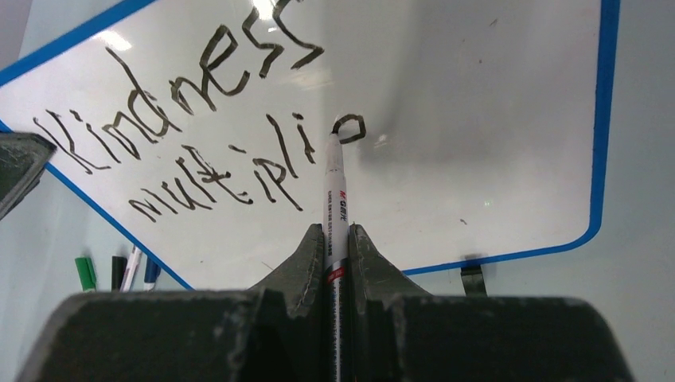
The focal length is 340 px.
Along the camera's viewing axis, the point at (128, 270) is thirty-six centimetres out.
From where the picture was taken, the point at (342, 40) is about fourteen centimetres away.
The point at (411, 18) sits thirteen centimetres from the camera.
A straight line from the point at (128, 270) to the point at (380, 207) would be thirty centimetres long.
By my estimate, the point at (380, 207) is twenty centimetres from the camera.
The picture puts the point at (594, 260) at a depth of twenty-one centimetres.
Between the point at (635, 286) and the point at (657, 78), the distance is thirteen centimetres.
